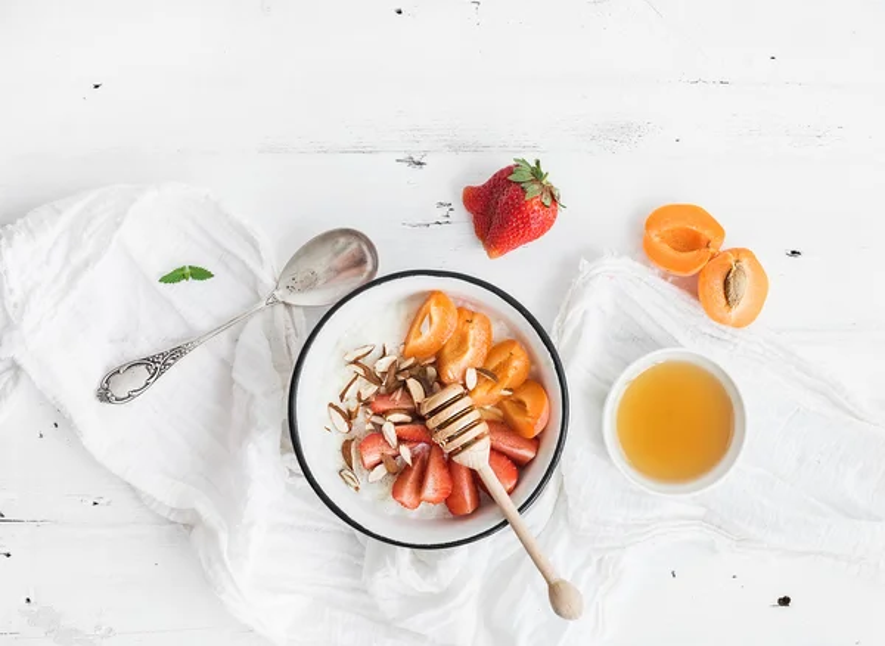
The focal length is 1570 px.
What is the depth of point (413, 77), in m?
0.926
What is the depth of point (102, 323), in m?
0.905
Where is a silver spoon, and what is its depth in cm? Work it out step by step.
Location: (294, 288)
Opposite edges: (99, 397), (370, 244)
Size in the image = √((370 − 99)² + (397 − 244)²) = 311 px
Actual size ≈ 17.8 cm
Depth = focal length × actual size / size in the image = 1570 × 17.8 / 311 = 89.9 cm
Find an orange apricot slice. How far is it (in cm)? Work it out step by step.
Location: (682, 238)
Opposite edges: (642, 241), (724, 238)
Size in the image = √((724 − 642)² + (241 − 238)²) = 82 px
Actual size ≈ 4.8 cm
Depth = focal length × actual size / size in the image = 1570 × 4.8 / 82 = 91.9 cm
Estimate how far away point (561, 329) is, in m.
0.914
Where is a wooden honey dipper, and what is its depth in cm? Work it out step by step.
Location: (472, 455)
Opposite edges: (437, 393), (575, 617)
Size in the image = √((575 − 437)² + (617 − 393)²) = 263 px
Actual size ≈ 14.3 cm
Depth = focal length × actual size / size in the image = 1570 × 14.3 / 263 = 85.4 cm
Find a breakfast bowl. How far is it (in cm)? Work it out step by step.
Location: (387, 332)
Opposite edges: (354, 527), (469, 276)
Size in the image = √((469 − 354)² + (527 − 276)²) = 276 px
Actual size ≈ 15.3 cm
Depth = focal length × actual size / size in the image = 1570 × 15.3 / 276 = 87.0 cm
